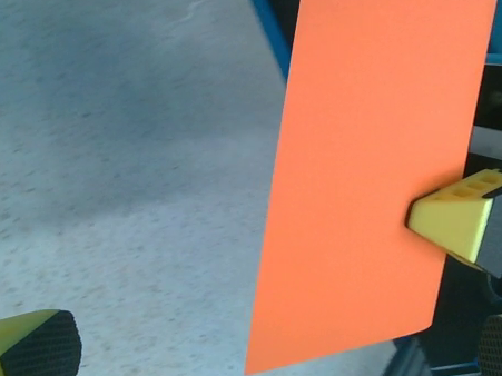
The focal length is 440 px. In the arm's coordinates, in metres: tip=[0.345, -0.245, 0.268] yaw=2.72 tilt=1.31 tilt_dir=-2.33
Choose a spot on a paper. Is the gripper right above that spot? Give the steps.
Paper: pixel (373, 152)
Going straight down, the gripper lands: left of the image
Offset right in the image ≈ 0.074 m
Offset up in the image ≈ 0.104 m
Image right, in the arm's axes = (cos(yaw), sin(yaw)) = (cos(2.72), sin(2.72)) = (-0.912, 0.409)
Image up, in the arm's axes = (-sin(yaw), cos(yaw)) = (-0.409, -0.912)
Move = offset right × image right + offset up × image up = 0.074 × (-0.912, 0.409) + 0.104 × (-0.409, -0.912) = (-0.110, -0.065) m
Target = tip + move = (0.345, -0.245) + (-0.110, -0.065) = (0.235, -0.310) m
Length of the move = √((-0.110)² + (-0.065)²) = 0.128 m
Lined up (within 0.02 m)? 0.128 ≥ 0.02, so no
